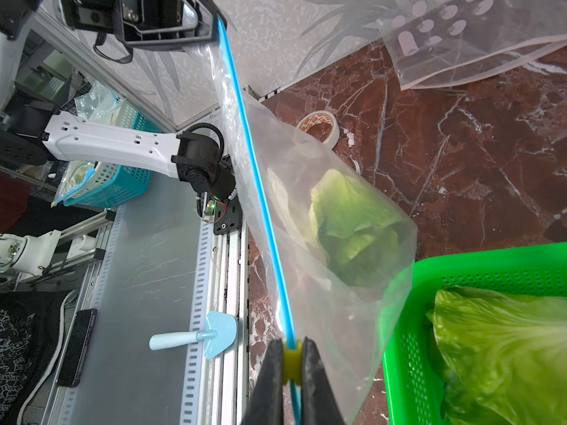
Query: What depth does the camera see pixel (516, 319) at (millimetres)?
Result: 199 millimetres.
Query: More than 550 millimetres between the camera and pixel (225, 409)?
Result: No.
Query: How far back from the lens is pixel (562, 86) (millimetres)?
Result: 322 millimetres.
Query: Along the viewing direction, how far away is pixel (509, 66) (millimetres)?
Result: 363 millimetres.
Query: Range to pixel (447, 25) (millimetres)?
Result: 426 millimetres.
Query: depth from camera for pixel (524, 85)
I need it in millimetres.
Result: 345 millimetres.
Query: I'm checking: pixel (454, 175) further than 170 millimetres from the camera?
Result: Yes.
